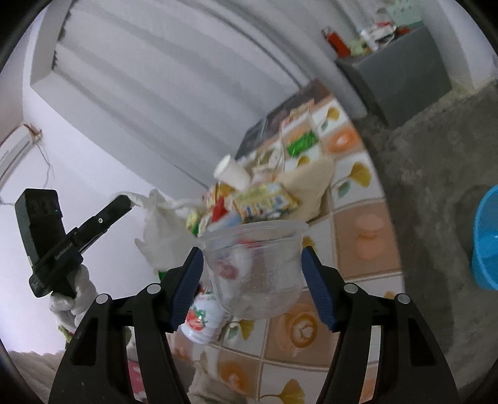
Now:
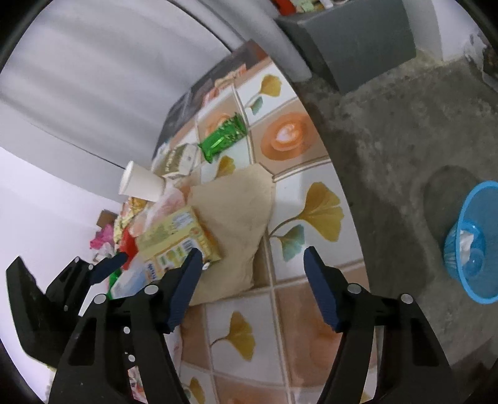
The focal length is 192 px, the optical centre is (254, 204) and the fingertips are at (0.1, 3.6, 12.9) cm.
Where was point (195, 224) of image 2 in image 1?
[282, 190]
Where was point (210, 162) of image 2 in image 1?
[294, 157]
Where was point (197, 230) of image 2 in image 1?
[283, 192]
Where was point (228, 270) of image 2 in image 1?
[303, 210]
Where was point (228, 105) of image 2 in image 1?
[306, 125]
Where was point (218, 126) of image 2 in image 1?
[298, 137]
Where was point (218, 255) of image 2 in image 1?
[297, 204]
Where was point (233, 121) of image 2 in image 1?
[309, 134]
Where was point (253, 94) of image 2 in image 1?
[322, 118]
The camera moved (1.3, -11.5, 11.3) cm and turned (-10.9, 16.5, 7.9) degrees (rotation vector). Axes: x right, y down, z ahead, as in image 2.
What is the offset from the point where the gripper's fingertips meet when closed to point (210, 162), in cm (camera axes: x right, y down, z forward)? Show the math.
In image 1: (294, 157)
Lens distortion: small
With the camera's turn undone = (294, 157) rotated by (10.9, -16.5, -7.9) degrees = (229, 115)
Parallax in y = 115 − 162 = -47 px
Pixels from centre = 115 − 204 = -89 px
Depth = (focal length × move down − pixels from centre × move ahead) / parallax = (192 × (-11.5) − (-89) × 11.3) / (-47) = (-2208 − (-1005.7)) / (-47) = -1202.3 / (-47) = 25.6 cm
Right of the camera ≈ -6.1 cm
Down from the camera ≈ -5.8 cm
Offset = (right, down, depth) − fingertips = (-6.1, -5.8, 25.6) − (0.1, 3.6, 12.9) = (-6.2, -9.4, 12.7) cm
Is that point where the fingertips would close? no
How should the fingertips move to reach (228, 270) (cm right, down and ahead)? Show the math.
In image 1: (303, 210)
Lens distortion: small
With the camera's turn undone = (303, 210) rotated by (10.9, -16.5, -7.9) degrees = (245, 171)
Parallax in y = 171 − 270 = -99 px
Pixels from centre = 171 − 204 = -33 px
Depth = (focal length × move down − pixels from centre × move ahead) / parallax = (192 × (-11.5) − (-33) × 11.3) / (-99) = (-2208 − (-372.9)) / (-99) = -1835.1 / (-99) = 18.5 cm
Right of the camera ≈ -2.7 cm
Down from the camera ≈ 6.7 cm
Offset = (right, down, depth) − fingertips = (-2.7, 6.7, 18.5) − (0.1, 3.6, 12.9) = (-2.8, 3.1, 5.6) cm
Is that point where the fingertips would close? no
